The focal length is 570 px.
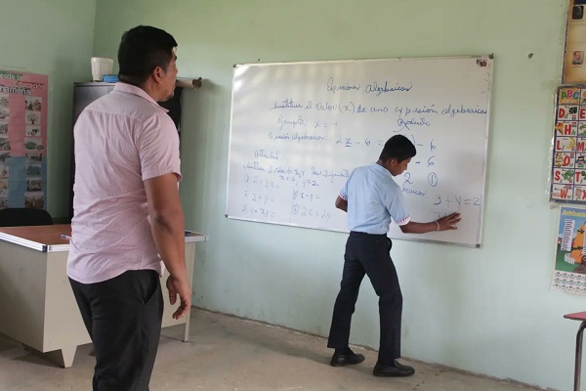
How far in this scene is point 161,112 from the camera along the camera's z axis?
5.57 ft

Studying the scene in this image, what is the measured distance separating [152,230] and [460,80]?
2521mm

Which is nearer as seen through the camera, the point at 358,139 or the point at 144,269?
the point at 144,269

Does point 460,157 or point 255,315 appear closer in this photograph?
point 460,157

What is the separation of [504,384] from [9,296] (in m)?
2.96

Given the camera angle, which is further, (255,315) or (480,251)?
(255,315)

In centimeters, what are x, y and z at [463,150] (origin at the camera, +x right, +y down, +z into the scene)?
(105, -28, 355)

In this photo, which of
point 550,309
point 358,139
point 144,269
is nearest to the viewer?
point 144,269

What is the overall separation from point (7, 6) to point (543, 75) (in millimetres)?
4146

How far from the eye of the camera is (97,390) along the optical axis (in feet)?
5.60

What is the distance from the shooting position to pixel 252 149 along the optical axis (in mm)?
4438

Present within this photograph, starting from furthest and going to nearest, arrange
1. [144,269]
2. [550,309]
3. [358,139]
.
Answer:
[358,139] → [550,309] → [144,269]

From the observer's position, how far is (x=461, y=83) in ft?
11.7

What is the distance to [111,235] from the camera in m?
1.65

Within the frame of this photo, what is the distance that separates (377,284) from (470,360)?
2.57 ft

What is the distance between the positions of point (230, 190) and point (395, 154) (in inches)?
63.3

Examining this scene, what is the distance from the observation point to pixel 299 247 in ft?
13.9

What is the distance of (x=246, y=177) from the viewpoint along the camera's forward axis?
14.7ft

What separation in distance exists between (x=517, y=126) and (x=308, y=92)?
1.47 m

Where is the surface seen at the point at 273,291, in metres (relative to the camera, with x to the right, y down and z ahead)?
(-0.14, 0.73, 4.36)

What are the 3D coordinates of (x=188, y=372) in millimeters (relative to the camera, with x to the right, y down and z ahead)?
(-607, 1034, 3354)

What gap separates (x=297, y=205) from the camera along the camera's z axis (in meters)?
4.20

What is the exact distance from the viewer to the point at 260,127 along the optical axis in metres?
4.40
